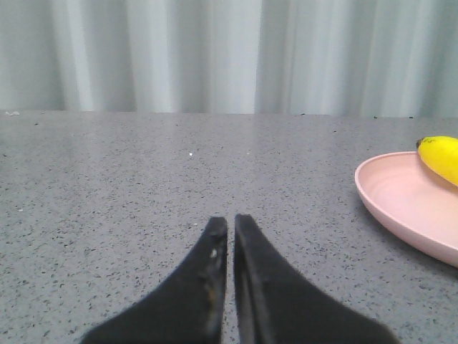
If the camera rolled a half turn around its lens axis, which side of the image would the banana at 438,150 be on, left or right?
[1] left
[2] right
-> [1] left
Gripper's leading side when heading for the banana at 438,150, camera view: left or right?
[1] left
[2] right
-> [2] right
